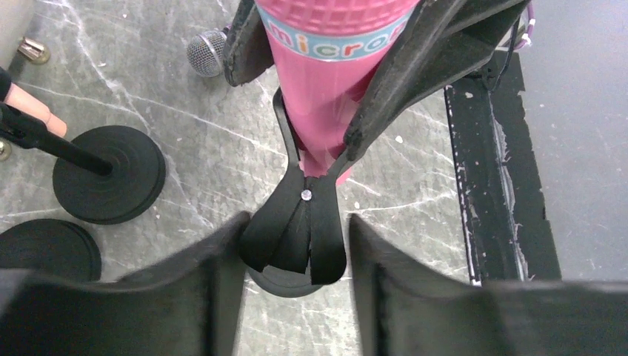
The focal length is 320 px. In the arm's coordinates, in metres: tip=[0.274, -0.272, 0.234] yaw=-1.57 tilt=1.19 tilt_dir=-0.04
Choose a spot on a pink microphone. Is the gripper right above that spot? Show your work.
Pink microphone: pixel (332, 36)
Spot straight below the gripper: (300, 217)
Offset right in the image ≈ 0.000 m
Offset up in the image ≈ 0.019 m
Image right, in the arm's axes = (cos(yaw), sin(yaw)) = (cos(-1.57), sin(-1.57)) = (0.001, -1.000)
Image up, in the arm's axes = (-sin(yaw), cos(yaw)) = (1.000, 0.001)
Move = offset right × image right + offset up × image up = 0.000 × (0.001, -1.000) + 0.019 × (1.000, 0.001) = (0.019, 0.000) m
New position = tip + move = (0.274, -0.272) + (0.019, 0.000) = (0.293, -0.272) m
Distance to move = √(0.019² + 0.000²) = 0.019 m
Lined up (within 0.02 m)? 0.019 < 0.02, so yes
